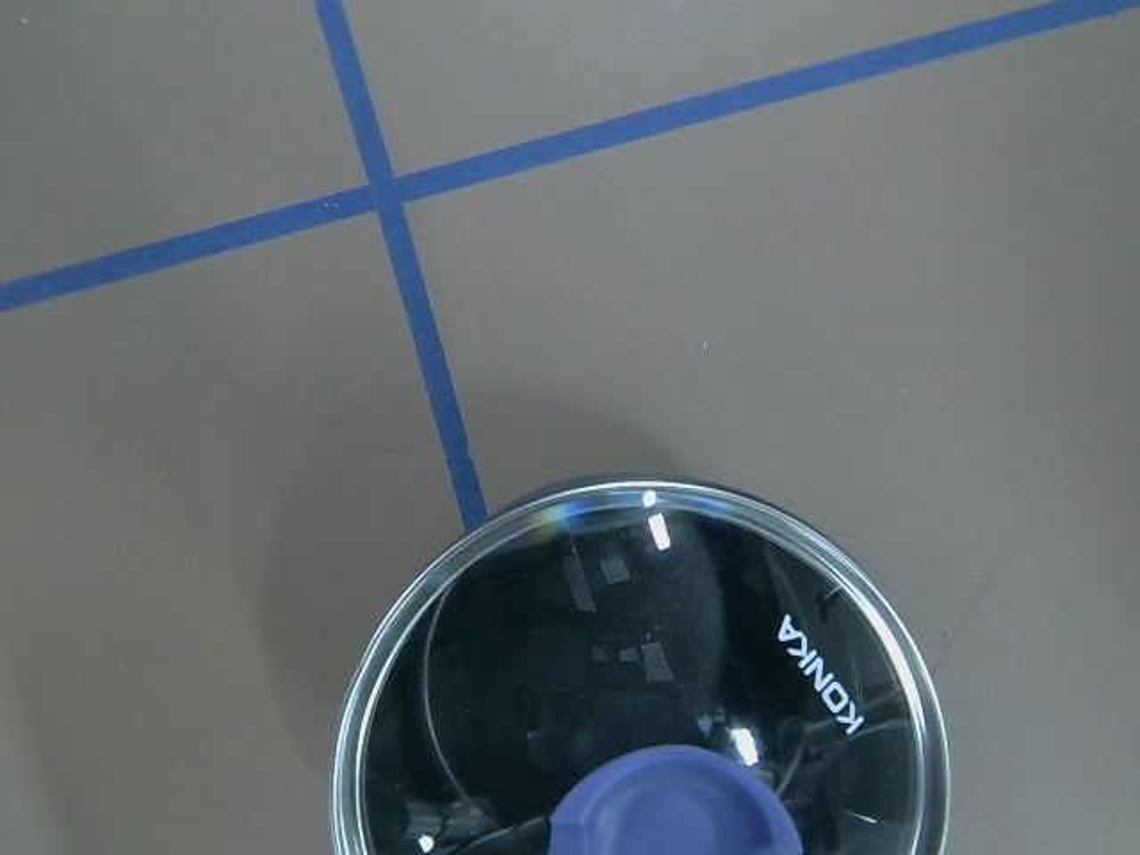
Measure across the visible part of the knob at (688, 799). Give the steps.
Actual span: about 4.8 cm
Edges: (563, 799), (779, 799)
Span in the image = 779 - 563 = 216 px
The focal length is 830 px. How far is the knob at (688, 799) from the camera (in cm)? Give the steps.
Depth = focal length * actual span / span in the image = 830 * 4.8 / 216 = 18.4 cm
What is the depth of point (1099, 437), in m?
0.326
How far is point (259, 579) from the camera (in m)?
0.319
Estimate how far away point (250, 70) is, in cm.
31.3
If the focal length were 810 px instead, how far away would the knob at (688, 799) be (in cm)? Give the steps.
Depth = focal length * actual span / span in the image = 810 * 4.8 / 216 = 18.0 cm
